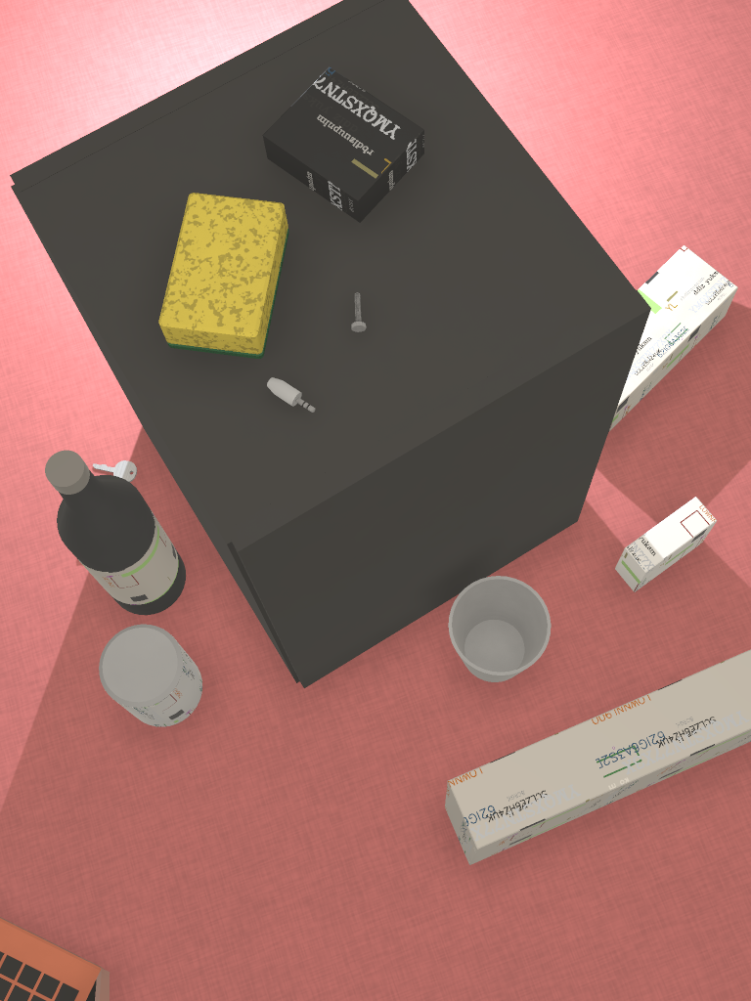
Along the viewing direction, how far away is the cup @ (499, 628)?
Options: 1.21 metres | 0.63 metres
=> 1.21 metres
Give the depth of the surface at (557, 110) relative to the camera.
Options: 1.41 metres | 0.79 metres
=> 1.41 metres
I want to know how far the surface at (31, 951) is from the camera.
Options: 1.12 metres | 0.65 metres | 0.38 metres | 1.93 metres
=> 1.12 metres
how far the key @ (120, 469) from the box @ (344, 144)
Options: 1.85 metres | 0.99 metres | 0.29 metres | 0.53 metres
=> 0.53 metres
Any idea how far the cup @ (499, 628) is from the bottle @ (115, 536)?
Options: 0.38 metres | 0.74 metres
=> 0.38 metres
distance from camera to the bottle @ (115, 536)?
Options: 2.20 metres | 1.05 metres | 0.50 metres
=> 1.05 metres
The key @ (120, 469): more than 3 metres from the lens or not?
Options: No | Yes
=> No
